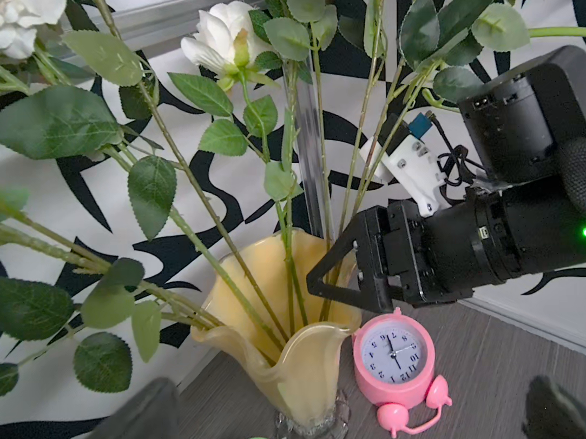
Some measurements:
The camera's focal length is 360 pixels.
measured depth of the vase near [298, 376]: 30cm
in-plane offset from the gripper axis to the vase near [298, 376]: 4cm left; 18cm down
